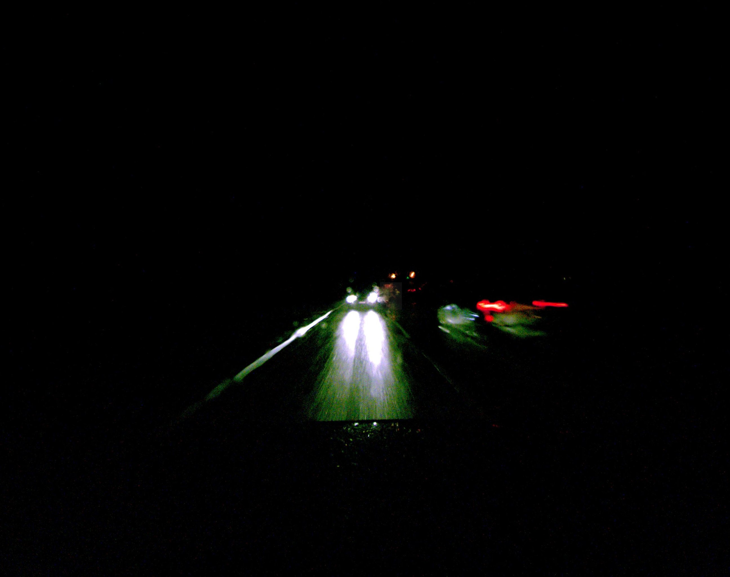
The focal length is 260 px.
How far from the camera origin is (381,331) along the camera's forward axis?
9.77m

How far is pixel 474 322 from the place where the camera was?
6.27m

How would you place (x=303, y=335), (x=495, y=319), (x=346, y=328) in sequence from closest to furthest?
(x=495, y=319), (x=303, y=335), (x=346, y=328)

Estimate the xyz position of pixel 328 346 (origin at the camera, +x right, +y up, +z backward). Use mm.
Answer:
(-1139, -1639, -7661)

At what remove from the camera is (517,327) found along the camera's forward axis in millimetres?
4695

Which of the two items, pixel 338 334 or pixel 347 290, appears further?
pixel 347 290

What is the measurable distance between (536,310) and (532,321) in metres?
0.21

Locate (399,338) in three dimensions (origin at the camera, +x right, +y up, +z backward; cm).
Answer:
(109, -155, -851)

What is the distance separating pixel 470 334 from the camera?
260 inches

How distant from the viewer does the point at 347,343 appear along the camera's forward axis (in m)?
7.85

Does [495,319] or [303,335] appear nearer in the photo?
[495,319]

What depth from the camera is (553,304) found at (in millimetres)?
4673

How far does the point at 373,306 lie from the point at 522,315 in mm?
17333

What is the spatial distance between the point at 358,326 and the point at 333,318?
3.64 meters

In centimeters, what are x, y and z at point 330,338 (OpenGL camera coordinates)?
(-124, -162, -875)

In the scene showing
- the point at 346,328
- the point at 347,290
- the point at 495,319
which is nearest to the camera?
the point at 495,319

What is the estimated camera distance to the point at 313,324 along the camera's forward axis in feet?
37.8

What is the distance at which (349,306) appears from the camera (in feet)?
76.9

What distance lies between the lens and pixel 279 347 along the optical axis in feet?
22.9

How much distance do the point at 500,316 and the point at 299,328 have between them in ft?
23.1

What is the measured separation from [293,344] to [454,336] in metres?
4.97

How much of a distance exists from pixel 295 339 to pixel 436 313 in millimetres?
10569

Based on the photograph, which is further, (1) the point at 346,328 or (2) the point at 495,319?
(1) the point at 346,328
